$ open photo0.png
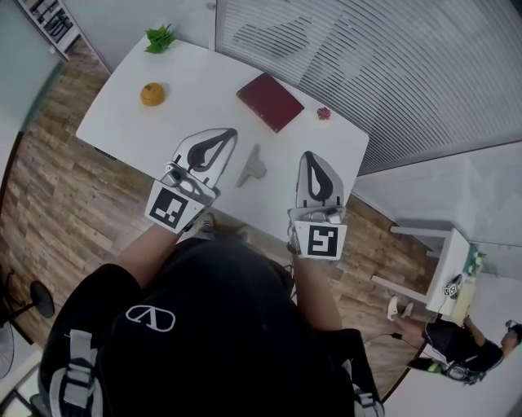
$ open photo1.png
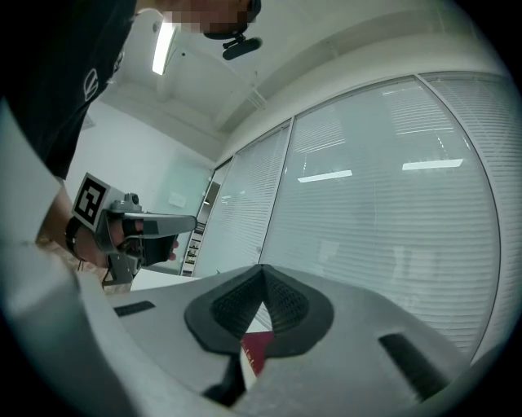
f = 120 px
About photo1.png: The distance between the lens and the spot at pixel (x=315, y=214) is 58 centimeters.
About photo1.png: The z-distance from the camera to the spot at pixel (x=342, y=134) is 60 centimeters.
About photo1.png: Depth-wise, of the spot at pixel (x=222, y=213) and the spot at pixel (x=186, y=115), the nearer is the spot at pixel (x=222, y=213).
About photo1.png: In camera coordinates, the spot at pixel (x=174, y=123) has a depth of 210 centimeters.
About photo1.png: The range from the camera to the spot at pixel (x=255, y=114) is 207 centimeters.
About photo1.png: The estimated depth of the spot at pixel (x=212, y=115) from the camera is 251 centimeters.
